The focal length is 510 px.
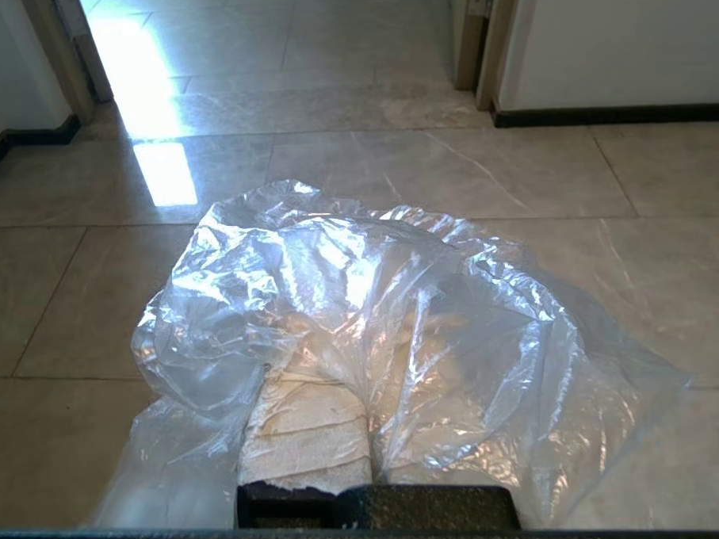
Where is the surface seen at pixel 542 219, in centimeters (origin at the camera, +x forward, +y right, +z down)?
(115.4, 38.6, -10.6)

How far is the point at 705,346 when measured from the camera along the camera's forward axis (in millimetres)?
929

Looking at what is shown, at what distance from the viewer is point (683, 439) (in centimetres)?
81.2

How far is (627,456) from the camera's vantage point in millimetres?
790

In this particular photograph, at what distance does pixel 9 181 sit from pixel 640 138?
64.17 inches

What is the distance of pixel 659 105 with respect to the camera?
138.4cm

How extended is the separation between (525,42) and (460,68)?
0.274 meters

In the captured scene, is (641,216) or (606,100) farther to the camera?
(606,100)

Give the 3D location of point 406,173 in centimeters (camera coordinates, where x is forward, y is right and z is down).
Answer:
(126.9, 10.8, -23.0)

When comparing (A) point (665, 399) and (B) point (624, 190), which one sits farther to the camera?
(B) point (624, 190)

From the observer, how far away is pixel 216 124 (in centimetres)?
144.5

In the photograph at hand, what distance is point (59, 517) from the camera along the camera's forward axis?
0.697 metres

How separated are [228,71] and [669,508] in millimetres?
1595

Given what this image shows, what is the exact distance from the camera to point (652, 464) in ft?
2.576

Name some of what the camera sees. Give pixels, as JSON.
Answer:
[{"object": "bag", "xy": [364, 302]}]

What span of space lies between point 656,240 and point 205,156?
1056 millimetres

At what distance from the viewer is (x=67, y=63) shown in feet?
4.396

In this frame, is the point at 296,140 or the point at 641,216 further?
the point at 296,140
